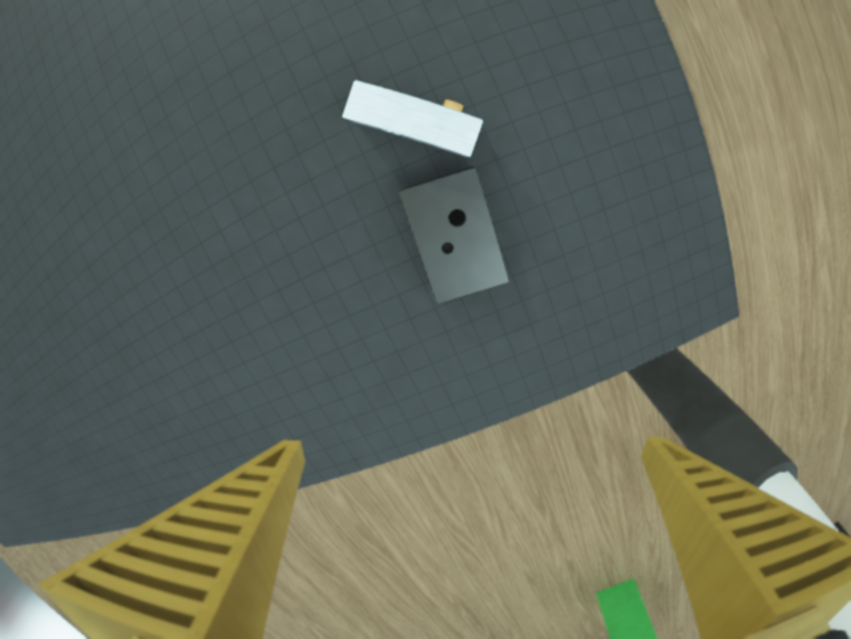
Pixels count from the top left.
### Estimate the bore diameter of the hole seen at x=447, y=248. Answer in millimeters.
7

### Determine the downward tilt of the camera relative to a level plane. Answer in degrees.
69

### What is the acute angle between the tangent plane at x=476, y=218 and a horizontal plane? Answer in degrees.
0

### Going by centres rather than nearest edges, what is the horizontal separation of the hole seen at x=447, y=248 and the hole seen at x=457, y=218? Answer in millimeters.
19

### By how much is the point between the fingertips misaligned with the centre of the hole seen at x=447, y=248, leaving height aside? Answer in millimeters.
7

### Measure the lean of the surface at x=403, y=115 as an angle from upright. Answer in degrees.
90

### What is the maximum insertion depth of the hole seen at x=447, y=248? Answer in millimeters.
11

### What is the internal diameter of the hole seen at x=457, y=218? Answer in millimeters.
11

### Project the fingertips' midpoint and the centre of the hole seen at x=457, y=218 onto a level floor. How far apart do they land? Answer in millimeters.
26

